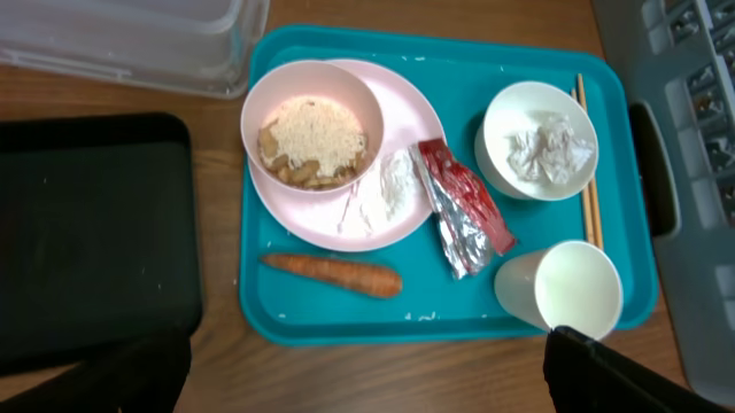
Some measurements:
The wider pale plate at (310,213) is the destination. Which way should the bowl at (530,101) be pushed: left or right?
left

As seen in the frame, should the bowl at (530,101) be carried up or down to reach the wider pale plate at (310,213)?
down

